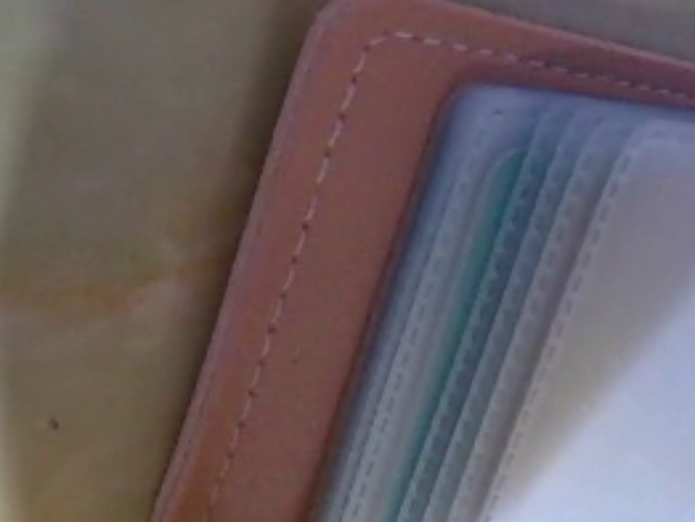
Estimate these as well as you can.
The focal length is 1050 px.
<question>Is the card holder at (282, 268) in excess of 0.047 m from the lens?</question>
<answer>Yes.</answer>
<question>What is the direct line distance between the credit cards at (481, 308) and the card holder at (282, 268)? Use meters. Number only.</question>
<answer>0.018</answer>
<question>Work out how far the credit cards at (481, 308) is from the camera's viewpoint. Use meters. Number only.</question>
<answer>0.089</answer>
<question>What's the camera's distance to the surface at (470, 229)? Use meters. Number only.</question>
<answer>0.086</answer>
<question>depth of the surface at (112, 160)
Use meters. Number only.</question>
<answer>0.072</answer>
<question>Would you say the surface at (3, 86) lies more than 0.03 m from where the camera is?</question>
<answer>Yes.</answer>
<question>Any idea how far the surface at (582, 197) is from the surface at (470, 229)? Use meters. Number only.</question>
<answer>0.010</answer>
